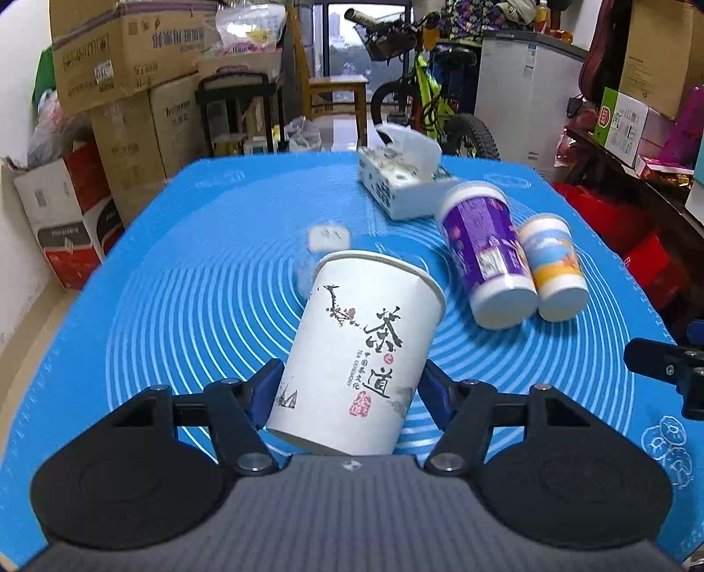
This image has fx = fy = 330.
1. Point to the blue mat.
198,286
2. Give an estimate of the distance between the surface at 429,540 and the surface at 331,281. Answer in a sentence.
A straight line from the surface at 429,540 to the surface at 331,281 would be 99 millimeters long.
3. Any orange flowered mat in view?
no
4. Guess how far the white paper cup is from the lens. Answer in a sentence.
The depth at the white paper cup is 110 millimeters.
